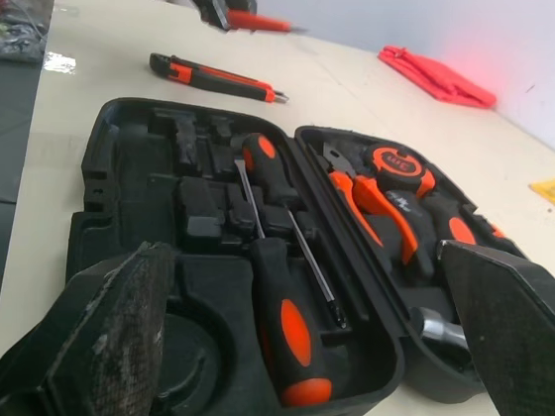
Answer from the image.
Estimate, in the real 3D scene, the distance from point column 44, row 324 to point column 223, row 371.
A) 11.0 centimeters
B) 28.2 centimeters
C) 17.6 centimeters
A
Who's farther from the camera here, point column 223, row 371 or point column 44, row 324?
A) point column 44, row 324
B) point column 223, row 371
B
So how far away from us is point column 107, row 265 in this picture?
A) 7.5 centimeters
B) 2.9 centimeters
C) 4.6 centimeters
A
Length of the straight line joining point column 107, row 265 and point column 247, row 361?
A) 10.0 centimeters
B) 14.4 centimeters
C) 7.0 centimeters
A
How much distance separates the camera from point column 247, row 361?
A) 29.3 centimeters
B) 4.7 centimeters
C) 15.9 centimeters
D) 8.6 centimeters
C
